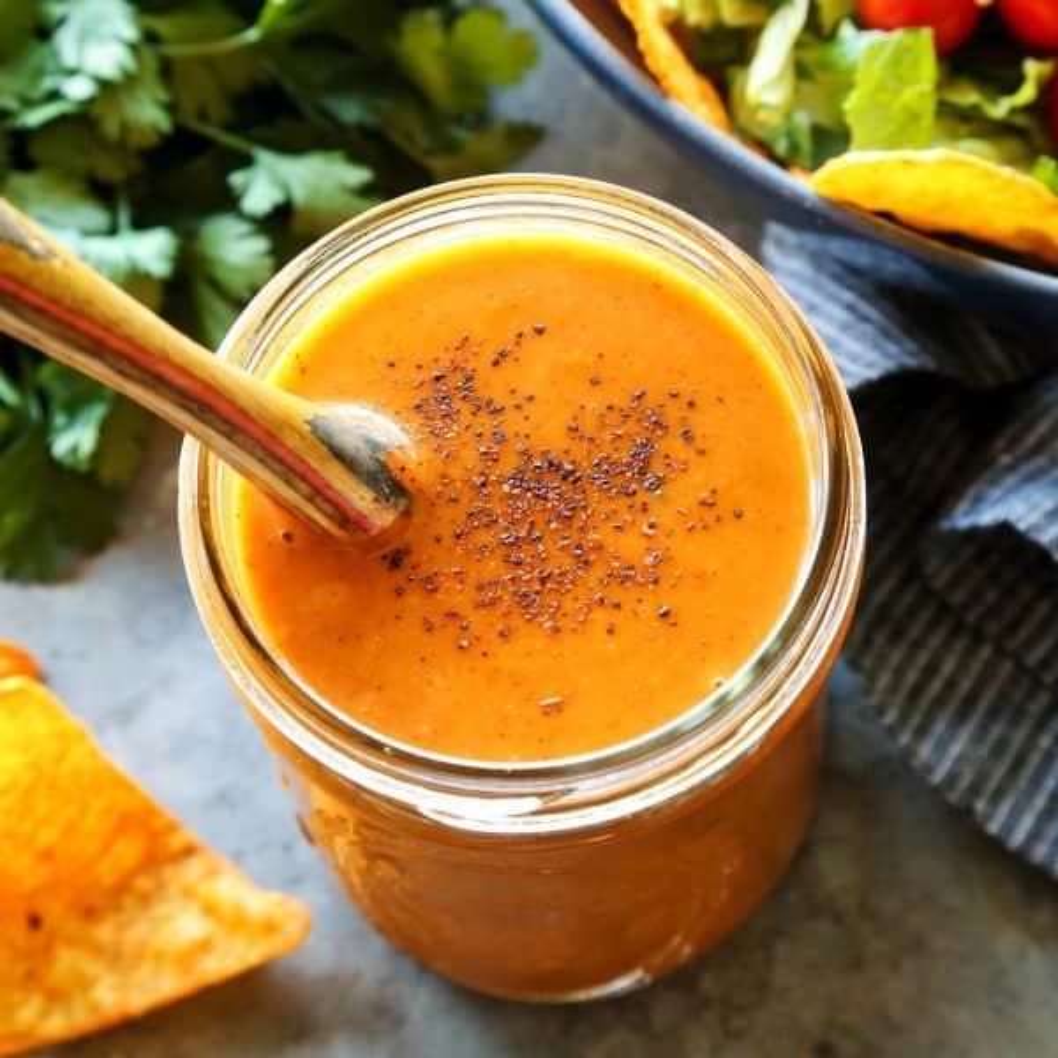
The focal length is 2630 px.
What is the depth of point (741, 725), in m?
0.303
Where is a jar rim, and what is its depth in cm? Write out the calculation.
Location: (618, 762)
Opposite edges: (210, 635), (861, 466)
Size in the image = sqrt((861 - 210)**2 + (635 - 466)**2) = 673 px
Real size ~ 7.8 cm
Depth = focal length * real size / size in the image = 2630 * 7.8 / 673 = 30.5 cm
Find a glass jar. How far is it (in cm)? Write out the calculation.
Location: (568, 819)
Opposite edges: (512, 177), (582, 995)
Size in the image = sqrt((582 - 512)**2 + (995 - 177)**2) = 821 px
Real size ~ 10.1 cm
Depth = focal length * real size / size in the image = 2630 * 10.1 / 821 = 32.4 cm
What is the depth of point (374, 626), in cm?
31.2
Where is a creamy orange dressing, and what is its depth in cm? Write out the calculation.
Location: (538, 501)
Opposite edges: (327, 697), (734, 321)
Size in the image = sqrt((734 - 327)**2 + (697 - 321)**2) = 554 px
Real size ~ 6.6 cm
Depth = focal length * real size / size in the image = 2630 * 6.6 / 554 = 31.3 cm
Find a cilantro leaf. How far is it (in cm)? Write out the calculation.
Location: (459, 57)
Opposite edges: (395, 53), (533, 57)
Size in the image = sqrt((533 - 395)**2 + (57 - 53)**2) = 138 px
Real size ~ 2.1 cm
Depth = focal length * real size / size in the image = 2630 * 2.1 / 138 = 40.0 cm
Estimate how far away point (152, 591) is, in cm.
40.7
